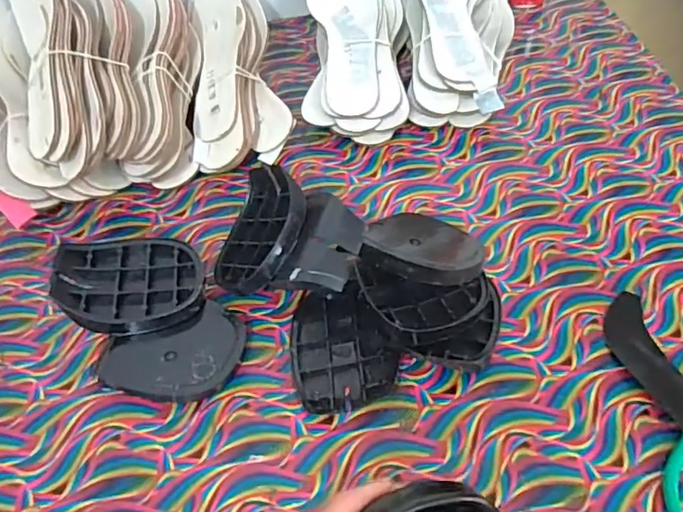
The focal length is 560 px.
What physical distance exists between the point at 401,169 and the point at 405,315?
0.209 m

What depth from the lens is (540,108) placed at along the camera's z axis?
64.6 centimetres

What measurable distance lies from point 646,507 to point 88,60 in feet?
2.044

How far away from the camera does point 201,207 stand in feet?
1.937

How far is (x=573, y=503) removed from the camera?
1.328ft

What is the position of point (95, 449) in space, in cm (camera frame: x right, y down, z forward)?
(-18.8, 14.7, 44.7)

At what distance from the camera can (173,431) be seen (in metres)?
0.450

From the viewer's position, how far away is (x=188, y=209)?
1.926 ft

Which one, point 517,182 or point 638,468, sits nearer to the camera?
point 638,468

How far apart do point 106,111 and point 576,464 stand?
504 mm

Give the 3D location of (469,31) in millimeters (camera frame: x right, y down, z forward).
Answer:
(148, -259, 632)

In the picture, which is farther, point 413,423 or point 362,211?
point 362,211

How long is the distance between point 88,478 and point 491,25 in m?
0.644

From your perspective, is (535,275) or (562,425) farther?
(535,275)

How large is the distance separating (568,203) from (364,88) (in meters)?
0.245

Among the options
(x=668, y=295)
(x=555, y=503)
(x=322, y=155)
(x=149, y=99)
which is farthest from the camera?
(x=322, y=155)

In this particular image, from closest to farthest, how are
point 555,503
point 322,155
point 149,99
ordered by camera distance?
point 555,503
point 149,99
point 322,155

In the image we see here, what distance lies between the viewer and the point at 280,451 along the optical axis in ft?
1.423

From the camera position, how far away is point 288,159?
2.041 feet

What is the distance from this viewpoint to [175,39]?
0.627m

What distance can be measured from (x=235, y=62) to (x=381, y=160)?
19.3cm

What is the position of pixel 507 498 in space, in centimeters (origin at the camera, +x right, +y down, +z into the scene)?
(12.0, 17.3, 40.9)

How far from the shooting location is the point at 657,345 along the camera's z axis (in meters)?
0.468
